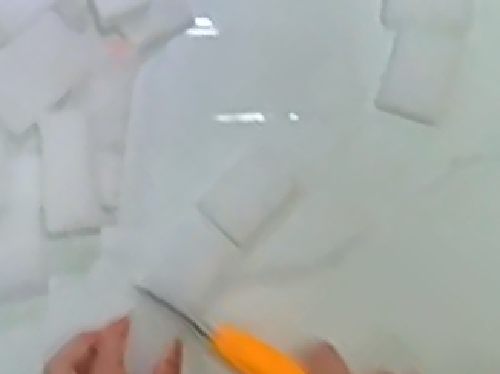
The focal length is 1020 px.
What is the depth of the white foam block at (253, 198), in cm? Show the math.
Opposite edges: (285, 157), (217, 228)
Actual size ≈ 5.3 cm
Size in the image = √((285 − 217)² + (228 − 157)²) = 98 px
Distance = focal length × actual size / size in the image = 1020 × 5.3 / 98 = 55.2 cm
